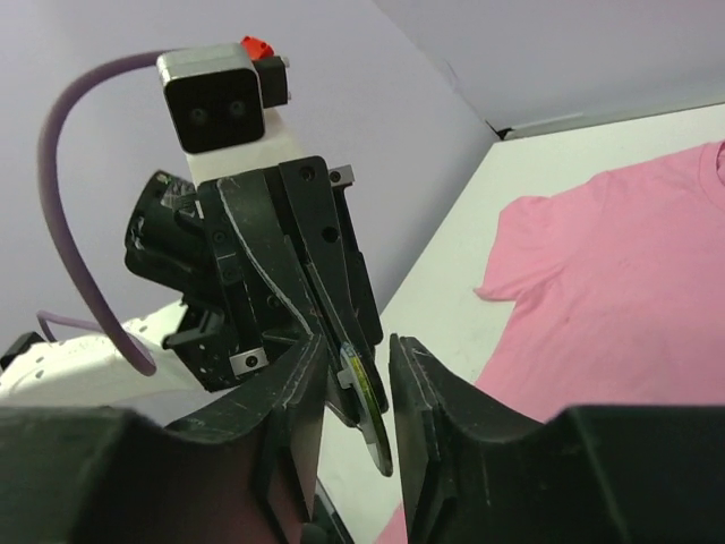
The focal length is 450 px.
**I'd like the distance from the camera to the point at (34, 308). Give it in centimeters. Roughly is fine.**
Approximately 66 centimeters.

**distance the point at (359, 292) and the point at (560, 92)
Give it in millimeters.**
Approximately 685 millimeters.

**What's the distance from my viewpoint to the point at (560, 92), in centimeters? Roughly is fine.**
Approximately 74 centimeters.

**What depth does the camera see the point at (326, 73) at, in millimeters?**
Approximately 788 millimeters.

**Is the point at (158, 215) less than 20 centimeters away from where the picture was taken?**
No.

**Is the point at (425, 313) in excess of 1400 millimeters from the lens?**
No.

